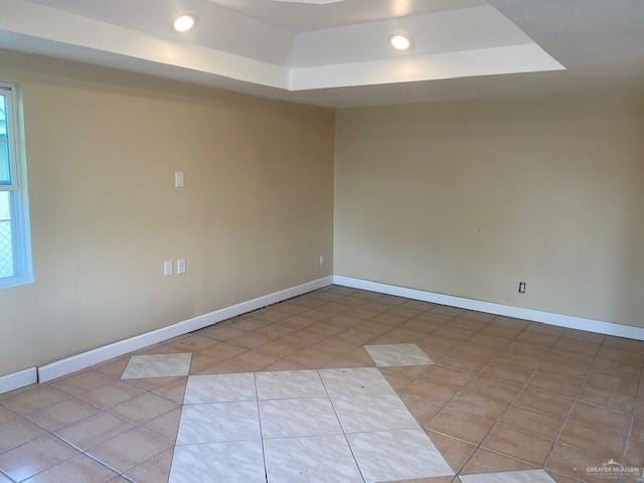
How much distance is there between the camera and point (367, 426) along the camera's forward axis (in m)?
2.64

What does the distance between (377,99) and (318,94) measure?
0.63 meters

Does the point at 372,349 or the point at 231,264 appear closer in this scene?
the point at 372,349

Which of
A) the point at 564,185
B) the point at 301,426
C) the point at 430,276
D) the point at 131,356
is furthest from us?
the point at 430,276

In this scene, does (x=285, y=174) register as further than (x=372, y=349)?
Yes

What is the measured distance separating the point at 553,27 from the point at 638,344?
9.90ft

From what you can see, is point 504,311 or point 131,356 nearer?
point 131,356

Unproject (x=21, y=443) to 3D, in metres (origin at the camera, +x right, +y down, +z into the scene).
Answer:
(-1.50, 1.01, 2.43)

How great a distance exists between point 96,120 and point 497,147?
3.41 metres

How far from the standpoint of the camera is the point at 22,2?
92.7 inches

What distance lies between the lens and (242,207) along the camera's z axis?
4473 millimetres

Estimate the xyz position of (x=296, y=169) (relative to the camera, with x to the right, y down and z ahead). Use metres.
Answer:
(-0.27, -0.75, 5.07)

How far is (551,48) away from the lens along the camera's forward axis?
246 cm

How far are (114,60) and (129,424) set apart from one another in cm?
216

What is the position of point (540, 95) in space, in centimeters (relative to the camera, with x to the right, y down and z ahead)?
(189, -126, 420)

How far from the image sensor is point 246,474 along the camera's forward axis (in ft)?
7.25

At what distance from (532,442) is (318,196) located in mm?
3506

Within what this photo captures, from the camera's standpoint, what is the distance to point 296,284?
5.27 m

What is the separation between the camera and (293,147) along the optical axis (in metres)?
4.99

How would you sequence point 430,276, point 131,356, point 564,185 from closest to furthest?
1. point 131,356
2. point 564,185
3. point 430,276

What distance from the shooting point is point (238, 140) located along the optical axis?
4348 millimetres

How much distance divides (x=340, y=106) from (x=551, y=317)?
2912mm

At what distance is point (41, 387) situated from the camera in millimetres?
3002
